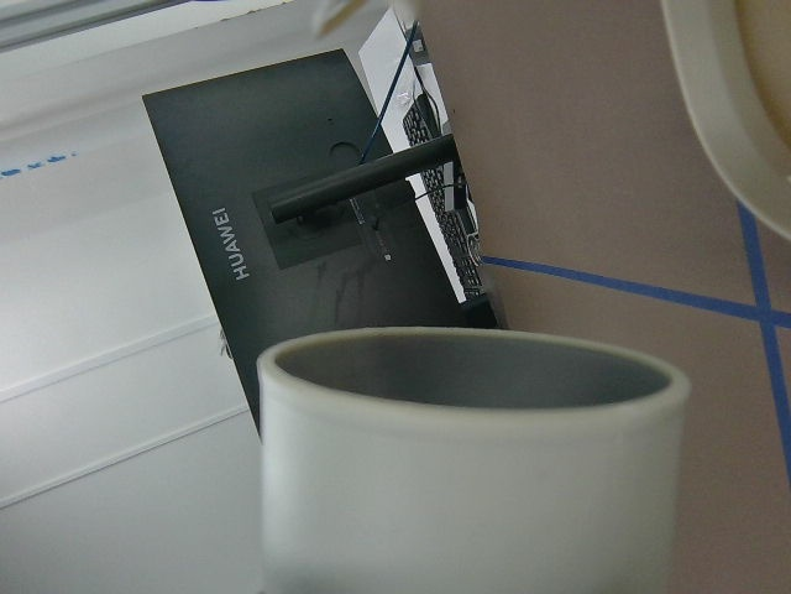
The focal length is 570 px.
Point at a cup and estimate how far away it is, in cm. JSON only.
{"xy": [443, 460], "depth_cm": 9.5}
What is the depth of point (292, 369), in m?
0.151
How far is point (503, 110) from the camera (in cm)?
54.6
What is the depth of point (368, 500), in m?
0.099
